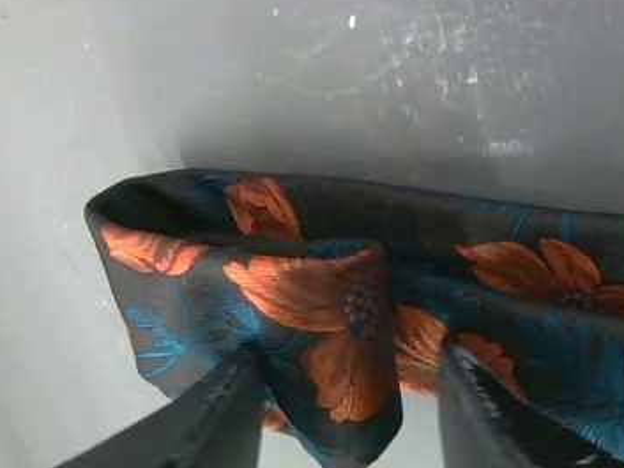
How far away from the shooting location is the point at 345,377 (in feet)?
0.431

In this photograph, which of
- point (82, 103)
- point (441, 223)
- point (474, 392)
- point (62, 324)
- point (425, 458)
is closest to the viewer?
point (474, 392)

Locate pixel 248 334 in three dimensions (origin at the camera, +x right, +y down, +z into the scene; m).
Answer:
(-0.012, 0.020, 0.135)

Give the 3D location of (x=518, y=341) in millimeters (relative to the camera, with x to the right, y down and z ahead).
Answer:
(38, 20, 124)

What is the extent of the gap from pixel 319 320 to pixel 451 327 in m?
0.027

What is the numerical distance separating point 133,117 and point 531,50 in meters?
0.106

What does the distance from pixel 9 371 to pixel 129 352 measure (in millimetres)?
99

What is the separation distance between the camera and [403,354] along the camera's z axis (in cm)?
14.5

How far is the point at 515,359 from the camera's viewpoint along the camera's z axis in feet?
0.414

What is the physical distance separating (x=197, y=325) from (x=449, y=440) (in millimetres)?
56

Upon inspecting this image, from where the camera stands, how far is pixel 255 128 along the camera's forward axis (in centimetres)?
15.8

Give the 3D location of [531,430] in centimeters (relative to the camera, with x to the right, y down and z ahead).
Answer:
(3.0, 2.7, 9.3)

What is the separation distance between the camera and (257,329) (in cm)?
13.3

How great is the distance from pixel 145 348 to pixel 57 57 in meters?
0.085

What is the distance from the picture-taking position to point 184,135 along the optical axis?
0.173 m

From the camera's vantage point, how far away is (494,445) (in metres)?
0.090

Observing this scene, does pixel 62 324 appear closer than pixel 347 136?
No

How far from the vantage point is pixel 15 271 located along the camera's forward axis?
257 mm

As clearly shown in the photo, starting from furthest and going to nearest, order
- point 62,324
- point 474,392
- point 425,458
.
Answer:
1. point 62,324
2. point 425,458
3. point 474,392

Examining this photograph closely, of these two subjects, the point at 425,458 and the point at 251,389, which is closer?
the point at 251,389

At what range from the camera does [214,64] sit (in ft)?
0.516

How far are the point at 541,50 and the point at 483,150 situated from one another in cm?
2.1

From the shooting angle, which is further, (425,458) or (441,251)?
(425,458)
